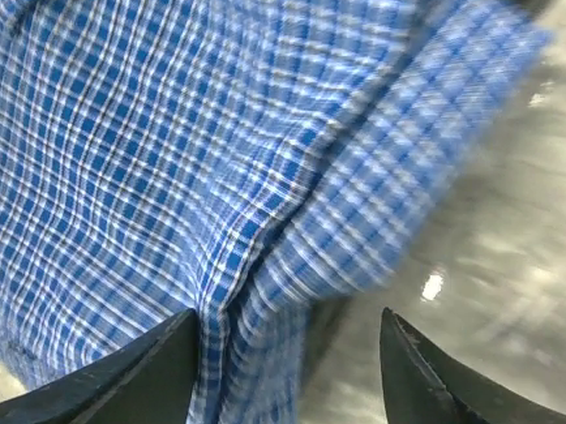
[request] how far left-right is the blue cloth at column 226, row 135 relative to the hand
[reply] 1.8 centimetres to the left
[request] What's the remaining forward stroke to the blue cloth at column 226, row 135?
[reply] 4.2 centimetres
